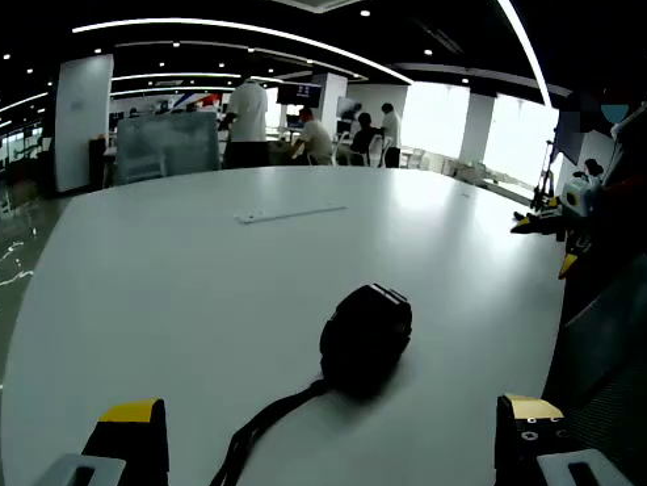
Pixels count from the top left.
Find the distance between the surface at (524, 410) and the camera. Answer in cm. Answer in JSON. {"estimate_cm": 7.2}
Find the distance between the surface at (358, 72) and the camera. Answer in cm. Answer in JSON. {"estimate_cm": 557.4}
Find the distance between the surface at (428, 390) and the camera. Answer in cm. Answer in JSON. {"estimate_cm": 22.9}
Find the distance between the surface at (187, 392) and the camera. Answer in cm. Answer in JSON. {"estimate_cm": 20.0}
Find the distance between the surface at (442, 99) and the camera. Answer in cm. Answer in JSON. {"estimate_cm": 496.5}
